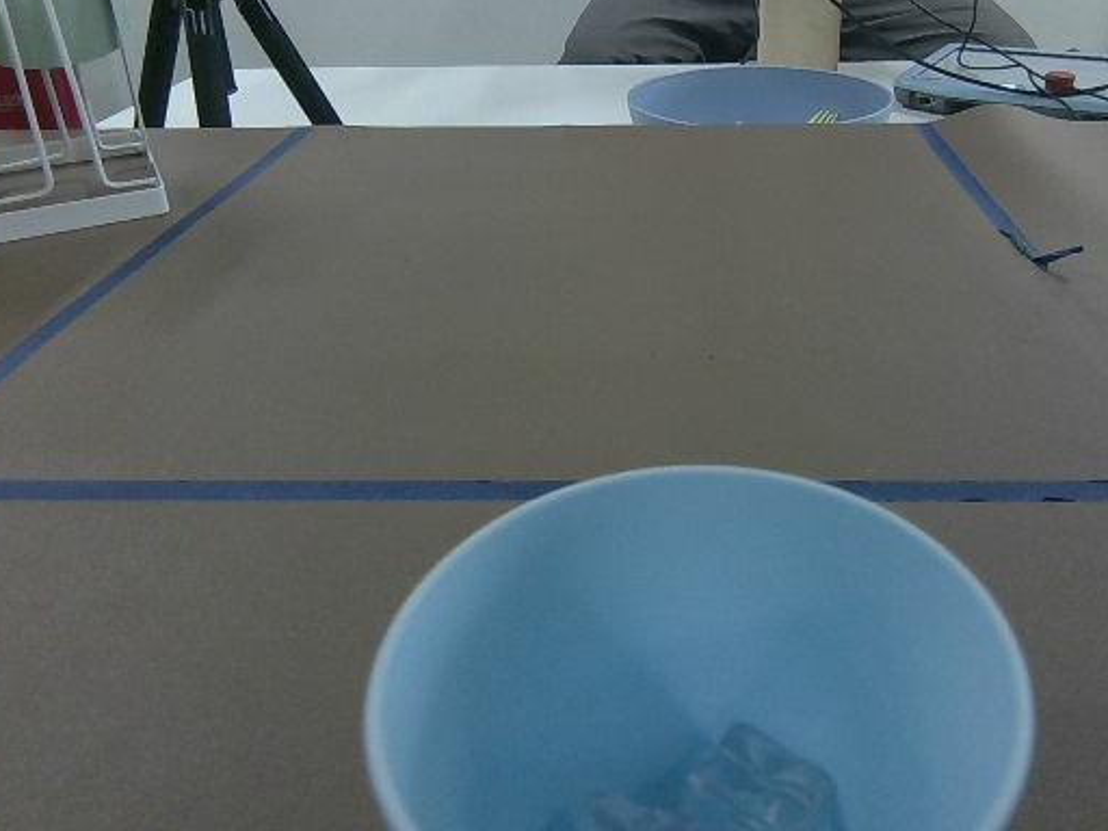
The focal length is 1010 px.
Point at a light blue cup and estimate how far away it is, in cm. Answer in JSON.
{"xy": [637, 613], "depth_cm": 16.0}
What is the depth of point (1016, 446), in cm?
31.3
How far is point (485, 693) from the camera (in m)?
0.142
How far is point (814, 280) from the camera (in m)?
0.429
